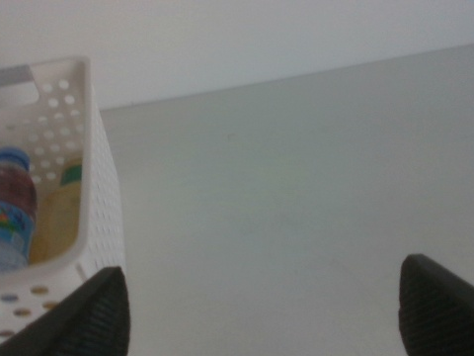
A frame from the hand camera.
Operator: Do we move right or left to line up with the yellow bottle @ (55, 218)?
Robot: left
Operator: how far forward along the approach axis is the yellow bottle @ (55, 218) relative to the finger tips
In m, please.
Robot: 0.257
